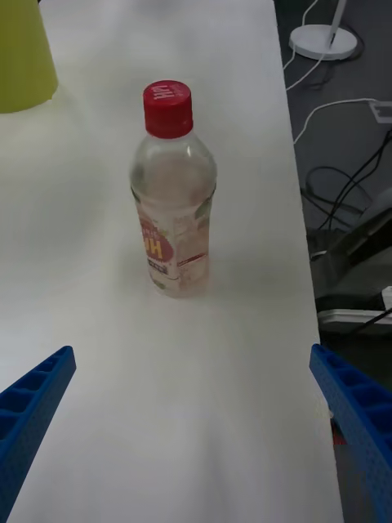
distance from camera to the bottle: 9.2 in
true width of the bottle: 2.5 in
